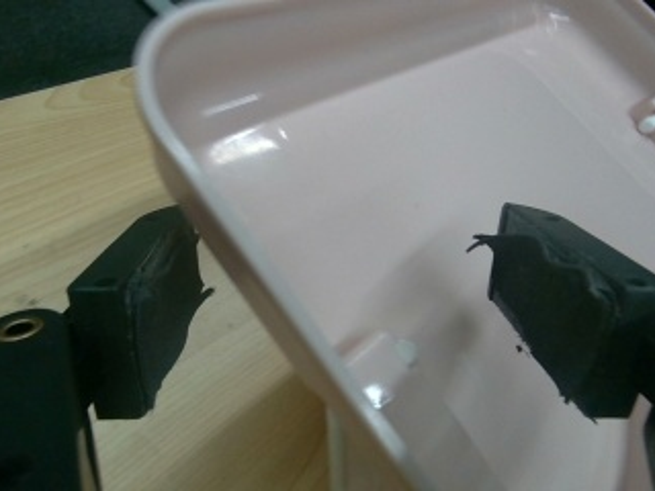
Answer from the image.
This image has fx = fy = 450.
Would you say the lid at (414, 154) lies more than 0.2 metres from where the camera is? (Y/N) N
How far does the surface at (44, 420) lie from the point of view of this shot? Roughly 5.2 centimetres
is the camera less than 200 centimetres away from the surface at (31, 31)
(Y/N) Y
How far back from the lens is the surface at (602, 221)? Roughly 18.0 centimetres
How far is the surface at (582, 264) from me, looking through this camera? Roughly 8.0 centimetres
